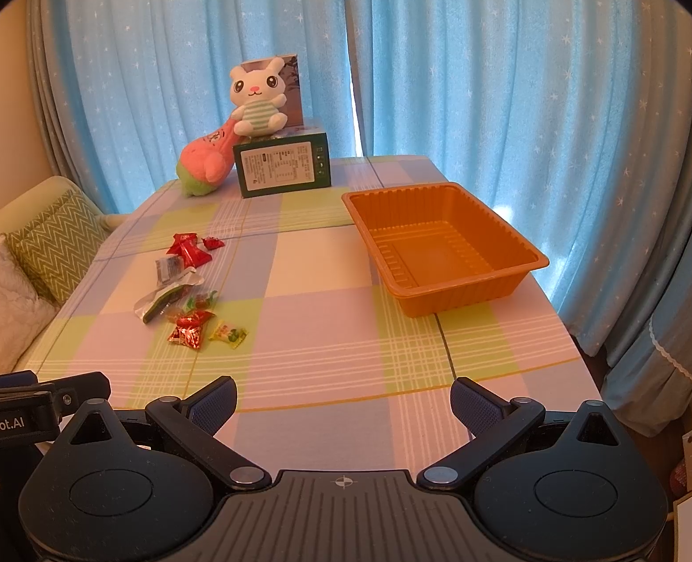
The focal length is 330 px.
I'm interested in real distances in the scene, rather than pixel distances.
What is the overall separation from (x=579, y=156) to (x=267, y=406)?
3.350 ft

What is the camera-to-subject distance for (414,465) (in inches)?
9.77

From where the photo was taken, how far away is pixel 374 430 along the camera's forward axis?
27.9 cm

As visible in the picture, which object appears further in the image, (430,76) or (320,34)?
(430,76)

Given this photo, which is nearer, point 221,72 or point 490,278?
point 490,278

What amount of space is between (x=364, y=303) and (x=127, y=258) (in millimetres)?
476

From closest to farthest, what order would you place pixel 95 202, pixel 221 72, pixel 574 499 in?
pixel 574 499
pixel 221 72
pixel 95 202

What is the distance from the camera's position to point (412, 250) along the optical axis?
506mm

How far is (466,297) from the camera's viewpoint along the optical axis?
0.370 m

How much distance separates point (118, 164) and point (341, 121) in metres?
1.038

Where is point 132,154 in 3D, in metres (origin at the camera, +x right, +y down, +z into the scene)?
(-0.902, -0.551, 1.126)

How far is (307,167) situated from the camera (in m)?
0.682

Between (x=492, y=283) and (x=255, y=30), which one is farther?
(x=255, y=30)

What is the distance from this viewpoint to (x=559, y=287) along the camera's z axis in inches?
41.95

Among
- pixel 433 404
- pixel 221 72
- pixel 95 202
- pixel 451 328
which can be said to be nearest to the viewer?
pixel 433 404

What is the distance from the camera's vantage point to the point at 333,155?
3.018 feet

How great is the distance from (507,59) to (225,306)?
35.74 inches

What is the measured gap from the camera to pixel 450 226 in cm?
55.8

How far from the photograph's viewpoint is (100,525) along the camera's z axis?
31 mm

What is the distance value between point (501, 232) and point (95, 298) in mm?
669

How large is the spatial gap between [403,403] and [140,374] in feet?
1.006

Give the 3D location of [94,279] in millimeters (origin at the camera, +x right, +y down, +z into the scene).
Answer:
(-485, -11, 508)

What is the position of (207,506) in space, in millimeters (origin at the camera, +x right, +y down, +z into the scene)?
(-24, 38, 43)
